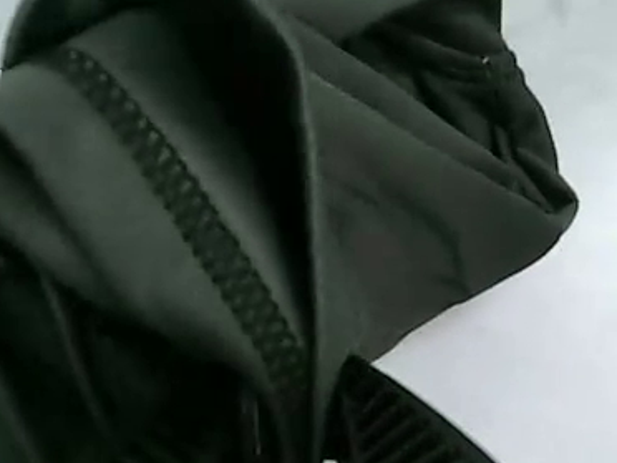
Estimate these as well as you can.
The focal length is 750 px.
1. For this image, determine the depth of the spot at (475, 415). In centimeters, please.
21.6 cm
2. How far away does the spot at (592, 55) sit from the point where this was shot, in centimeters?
18.5 cm
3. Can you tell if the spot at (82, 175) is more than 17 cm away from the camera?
nope
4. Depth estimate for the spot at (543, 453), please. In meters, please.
0.219 m
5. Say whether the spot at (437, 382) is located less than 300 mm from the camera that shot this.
yep
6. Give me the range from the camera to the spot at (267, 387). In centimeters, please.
11.4 cm
